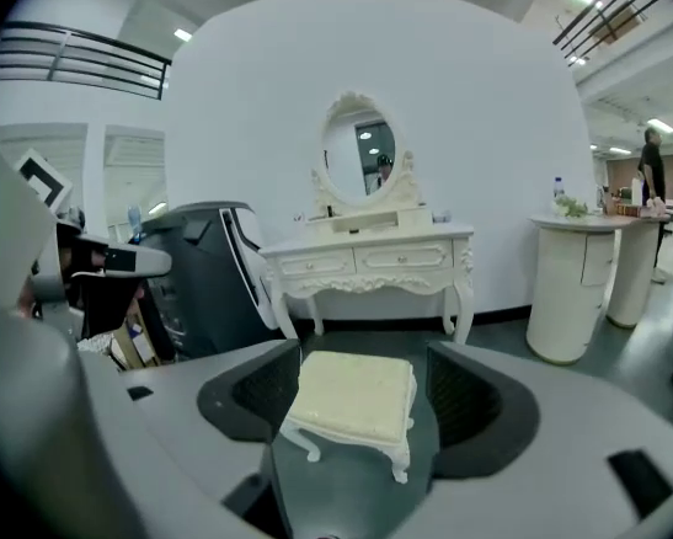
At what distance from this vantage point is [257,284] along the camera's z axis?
3.412 feet

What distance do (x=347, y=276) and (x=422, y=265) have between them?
1.040 feet

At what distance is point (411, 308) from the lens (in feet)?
3.83

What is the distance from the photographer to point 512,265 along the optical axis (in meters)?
0.85

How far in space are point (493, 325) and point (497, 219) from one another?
762mm

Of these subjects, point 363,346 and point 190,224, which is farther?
point 363,346

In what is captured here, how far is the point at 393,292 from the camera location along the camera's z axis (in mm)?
1174

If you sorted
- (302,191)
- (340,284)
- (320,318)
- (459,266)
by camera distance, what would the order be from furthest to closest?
(320,318), (302,191), (340,284), (459,266)

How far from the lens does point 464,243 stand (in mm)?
586

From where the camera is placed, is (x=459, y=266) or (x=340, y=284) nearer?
(x=459, y=266)

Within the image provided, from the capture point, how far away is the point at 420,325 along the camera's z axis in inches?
46.83

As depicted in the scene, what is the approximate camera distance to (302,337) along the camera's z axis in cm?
141.0

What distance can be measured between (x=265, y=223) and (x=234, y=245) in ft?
1.08

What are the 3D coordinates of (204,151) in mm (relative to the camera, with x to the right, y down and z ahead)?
(-954, -797, 1027)

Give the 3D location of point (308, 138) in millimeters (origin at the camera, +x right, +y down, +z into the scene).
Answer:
(-185, -769, 943)

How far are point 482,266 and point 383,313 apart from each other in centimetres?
72.5

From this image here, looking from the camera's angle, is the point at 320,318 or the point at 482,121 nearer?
the point at 482,121

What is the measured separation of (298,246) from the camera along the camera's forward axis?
818 millimetres

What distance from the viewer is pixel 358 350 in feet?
3.93

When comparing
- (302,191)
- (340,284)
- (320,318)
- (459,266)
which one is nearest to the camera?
(459,266)

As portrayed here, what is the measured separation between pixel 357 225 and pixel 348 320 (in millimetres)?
716

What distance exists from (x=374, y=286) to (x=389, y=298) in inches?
19.03

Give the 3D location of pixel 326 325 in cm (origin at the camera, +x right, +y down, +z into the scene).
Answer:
(-8.0, 43.6, 142.4)
